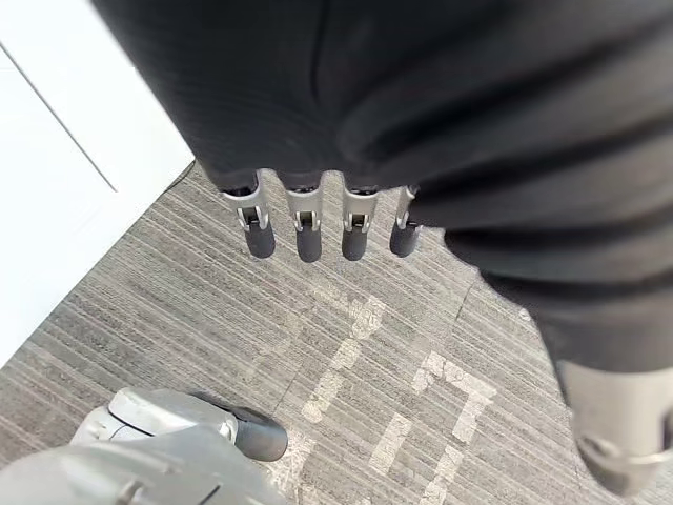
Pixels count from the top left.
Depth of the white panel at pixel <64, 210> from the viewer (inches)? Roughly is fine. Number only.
17
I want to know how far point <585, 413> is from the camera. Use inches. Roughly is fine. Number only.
3
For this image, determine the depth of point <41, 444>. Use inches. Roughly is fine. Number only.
18
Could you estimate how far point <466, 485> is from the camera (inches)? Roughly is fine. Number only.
23
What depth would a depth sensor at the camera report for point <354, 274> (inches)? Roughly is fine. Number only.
25
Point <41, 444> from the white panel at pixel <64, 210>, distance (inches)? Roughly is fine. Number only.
14
